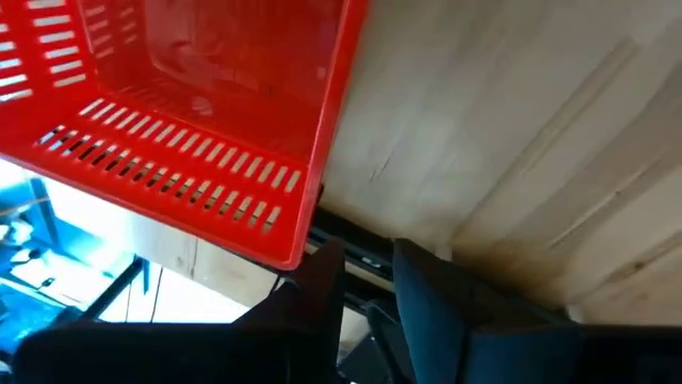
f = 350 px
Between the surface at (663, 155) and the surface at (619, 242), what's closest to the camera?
The surface at (663, 155) is in front.

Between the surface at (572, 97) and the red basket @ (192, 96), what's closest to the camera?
The surface at (572, 97) is in front.

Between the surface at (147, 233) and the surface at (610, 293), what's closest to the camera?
The surface at (610, 293) is in front.

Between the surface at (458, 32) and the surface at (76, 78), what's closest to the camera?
The surface at (458, 32) is in front.

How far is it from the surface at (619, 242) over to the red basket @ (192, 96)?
Somewhere around 29.2 centimeters.

